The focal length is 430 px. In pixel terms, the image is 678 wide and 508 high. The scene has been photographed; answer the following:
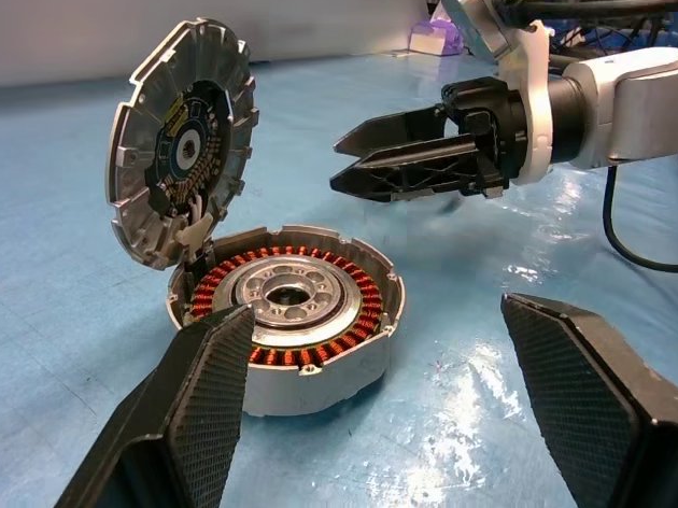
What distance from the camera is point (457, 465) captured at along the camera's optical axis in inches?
5.70

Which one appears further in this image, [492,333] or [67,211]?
[67,211]

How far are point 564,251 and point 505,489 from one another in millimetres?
182

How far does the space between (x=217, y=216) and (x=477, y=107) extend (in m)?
0.14

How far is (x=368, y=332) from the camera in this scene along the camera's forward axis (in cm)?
15.7

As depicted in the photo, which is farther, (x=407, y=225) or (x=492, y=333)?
(x=407, y=225)

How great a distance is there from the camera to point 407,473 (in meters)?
0.14

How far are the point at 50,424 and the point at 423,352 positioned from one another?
0.14m

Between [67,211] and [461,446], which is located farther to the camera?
[67,211]

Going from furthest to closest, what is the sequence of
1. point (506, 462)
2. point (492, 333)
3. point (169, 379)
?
point (492, 333) > point (506, 462) > point (169, 379)

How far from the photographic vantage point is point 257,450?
141 millimetres

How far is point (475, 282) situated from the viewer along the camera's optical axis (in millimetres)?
234

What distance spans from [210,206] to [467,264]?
150 millimetres

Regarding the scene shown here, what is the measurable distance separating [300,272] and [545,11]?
0.497 feet

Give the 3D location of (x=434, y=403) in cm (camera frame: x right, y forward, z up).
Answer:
(3.7, 16.5, -5.9)

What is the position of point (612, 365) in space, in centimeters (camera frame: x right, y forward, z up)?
(4.4, 6.7, -1.8)

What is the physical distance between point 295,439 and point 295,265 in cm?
7.0

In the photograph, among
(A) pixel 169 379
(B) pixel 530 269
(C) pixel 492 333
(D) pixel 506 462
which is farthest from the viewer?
(B) pixel 530 269

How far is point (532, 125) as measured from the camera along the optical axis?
20.3 centimetres

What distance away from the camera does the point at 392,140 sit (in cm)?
27.7

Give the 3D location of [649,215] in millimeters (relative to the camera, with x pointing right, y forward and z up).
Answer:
(260, 352, 32)

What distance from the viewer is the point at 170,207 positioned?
15.5cm

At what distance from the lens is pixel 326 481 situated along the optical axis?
5.33 inches
